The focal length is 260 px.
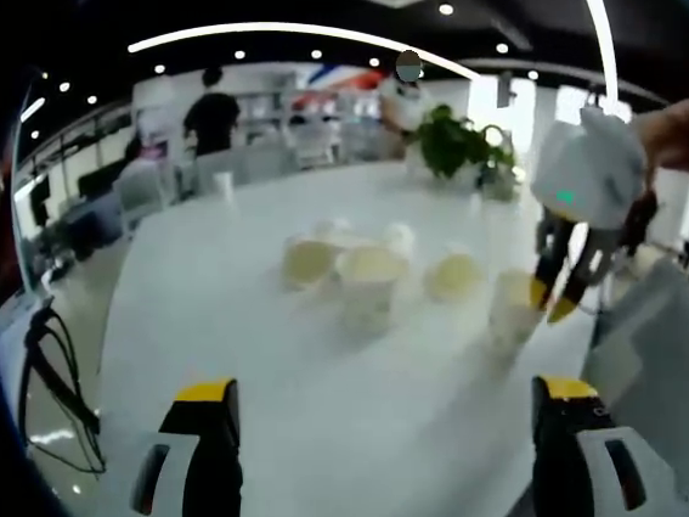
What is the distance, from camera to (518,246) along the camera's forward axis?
480 millimetres

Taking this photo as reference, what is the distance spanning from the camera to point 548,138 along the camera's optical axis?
4.71 inches

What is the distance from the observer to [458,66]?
393.3 cm

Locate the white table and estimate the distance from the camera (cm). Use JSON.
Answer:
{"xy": [267, 374], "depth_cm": 24.8}

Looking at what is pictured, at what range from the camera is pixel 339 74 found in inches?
183.64

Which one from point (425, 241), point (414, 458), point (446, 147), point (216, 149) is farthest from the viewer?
point (216, 149)

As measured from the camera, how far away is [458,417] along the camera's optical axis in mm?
188

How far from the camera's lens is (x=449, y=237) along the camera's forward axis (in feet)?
1.691

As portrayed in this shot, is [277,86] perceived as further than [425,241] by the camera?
Yes

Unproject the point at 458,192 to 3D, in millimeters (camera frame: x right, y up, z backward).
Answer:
(406, 242, -851)

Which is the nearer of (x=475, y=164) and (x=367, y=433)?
(x=367, y=433)

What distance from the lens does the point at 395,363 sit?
10.02 inches

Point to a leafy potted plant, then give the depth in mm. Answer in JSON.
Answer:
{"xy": [456, 142], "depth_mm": 719}

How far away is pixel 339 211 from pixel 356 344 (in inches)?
17.61

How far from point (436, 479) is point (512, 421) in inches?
3.74

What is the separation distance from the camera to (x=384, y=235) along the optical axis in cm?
40.0

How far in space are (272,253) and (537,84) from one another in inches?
229.20

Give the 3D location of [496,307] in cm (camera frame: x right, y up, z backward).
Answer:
(16.0, -5.1, -23.7)

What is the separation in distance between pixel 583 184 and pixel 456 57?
19.119 feet
